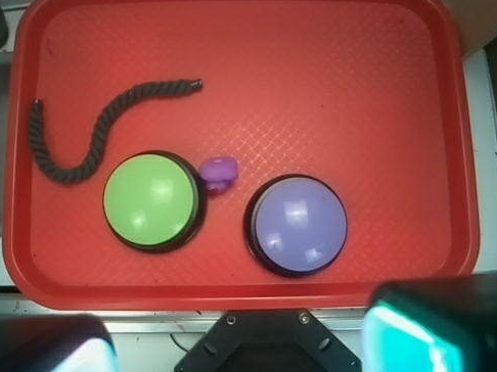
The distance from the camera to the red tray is 31.1 centimetres.
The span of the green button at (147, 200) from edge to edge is 7.3 centimetres.
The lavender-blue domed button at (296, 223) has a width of 8.0 centimetres.
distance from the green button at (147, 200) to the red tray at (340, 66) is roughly 21.5 centimetres
